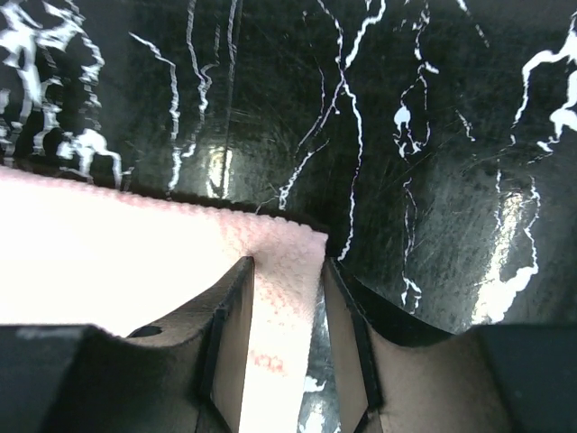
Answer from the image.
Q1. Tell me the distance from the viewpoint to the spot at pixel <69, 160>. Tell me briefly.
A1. Its depth is about 16.1cm.

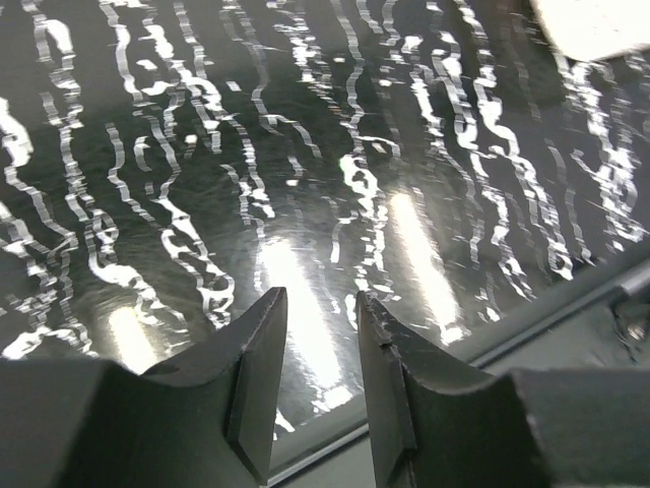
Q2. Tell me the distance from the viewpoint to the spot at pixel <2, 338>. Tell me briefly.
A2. Its depth is about 27.9cm.

